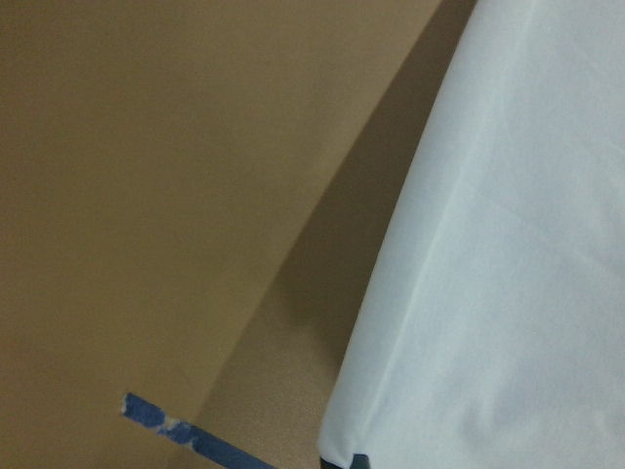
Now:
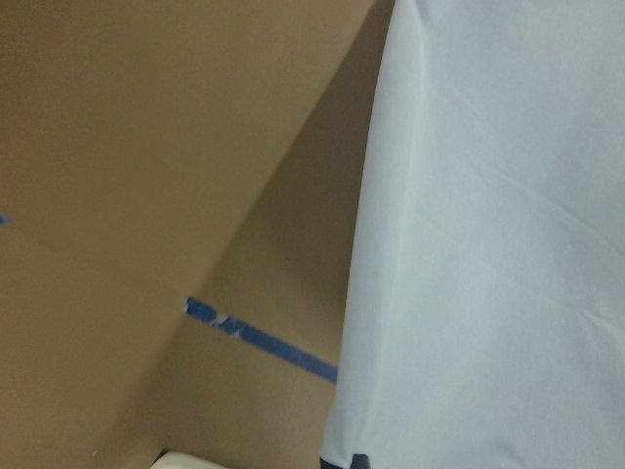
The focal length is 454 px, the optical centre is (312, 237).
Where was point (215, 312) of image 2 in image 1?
[163, 414]
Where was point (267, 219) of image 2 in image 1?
[238, 296]
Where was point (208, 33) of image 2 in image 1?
[175, 56]
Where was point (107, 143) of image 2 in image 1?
[34, 190]
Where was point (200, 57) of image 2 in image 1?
[163, 85]
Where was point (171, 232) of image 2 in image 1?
[111, 308]
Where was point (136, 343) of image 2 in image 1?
[55, 451]
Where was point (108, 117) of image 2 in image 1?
[38, 157]
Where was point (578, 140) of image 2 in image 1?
out of view
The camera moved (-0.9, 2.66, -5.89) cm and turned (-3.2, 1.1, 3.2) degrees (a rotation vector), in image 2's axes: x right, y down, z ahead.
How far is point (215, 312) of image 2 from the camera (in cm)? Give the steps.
Same point in image 1: (163, 414)
Lens distortion: small
With the camera's turn undone = (163, 414) rotated by (3.2, -1.1, -3.2) degrees = (166, 394)
Disparity in y = 394 - 312 = 82 px
Pixels from centre = 394 - 237 = 157 px
Depth = (focal length · move down - pixels from centre · move ahead) / disparity = (454 · 2.66 - 157 · (-5.89)) / 82 = (1207.64 - (-924.73)) / 82 = 2132.37 / 82 = 26.0 cm
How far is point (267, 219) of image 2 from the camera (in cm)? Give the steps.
Same point in image 1: (238, 296)
Lens distortion: small
With the camera's turn undone = (238, 296) rotated by (3.2, -1.1, -3.2) degrees = (232, 275)
Disparity in y = 275 - 219 = 56 px
Pixels from centre = 275 - 237 = 38 px
Depth = (focal length · move down - pixels from centre · move ahead) / disparity = (454 · 2.66 - 38 · (-5.89)) / 56 = (1207.64 - (-223.82)) / 56 = 1431.46 / 56 = 25.6 cm
